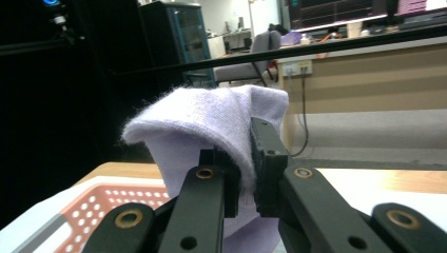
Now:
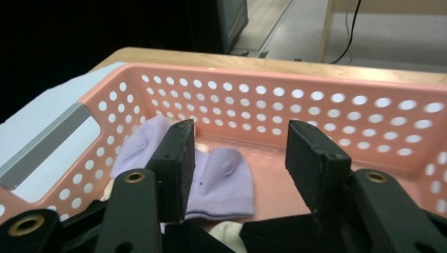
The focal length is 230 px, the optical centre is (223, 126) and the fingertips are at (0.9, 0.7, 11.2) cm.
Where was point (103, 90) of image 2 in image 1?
[78, 203]
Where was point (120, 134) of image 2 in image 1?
[86, 233]
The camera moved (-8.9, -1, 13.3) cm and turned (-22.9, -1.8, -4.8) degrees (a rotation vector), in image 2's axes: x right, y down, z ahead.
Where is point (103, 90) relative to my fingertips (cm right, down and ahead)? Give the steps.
Match in image 1: (78, 203)
Lens distortion: small, but the parallax is too slight for a reliable depth
Depth by eye ≈ 21.1 cm
Right of the camera = (x − centre x) × depth ÷ focal length = (103 − 223) × 21.1 ÷ 230 = -11.0 cm
Down from the camera = (y − centre y) × depth ÷ focal length = (90 − 126) × 21.1 ÷ 230 = -3.3 cm
From the fingertips = (right, down, depth) − fingertips = (-11.0, -3.3, 21.1) − (0.9, 0.7, 11.2) = (-11.9, -4.0, 9.9) cm
Between the fingers? no
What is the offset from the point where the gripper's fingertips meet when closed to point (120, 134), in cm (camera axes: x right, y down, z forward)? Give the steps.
Match in image 1: (86, 233)
Lens distortion: small, but the parallax is too slight for a reliable depth
Depth by eye ≈ 23.3 cm
Right of the camera = (x − centre x) × depth ÷ focal length = (120 − 223) × 23.3 ÷ 230 = -10.4 cm
Down from the camera = (y − centre y) × depth ÷ focal length = (134 − 126) × 23.3 ÷ 230 = 0.8 cm
From the fingertips = (right, down, depth) − fingertips = (-10.4, 0.8, 23.3) − (0.9, 0.7, 11.2) = (-11.3, 0.1, 12.1) cm
Between the fingers? no
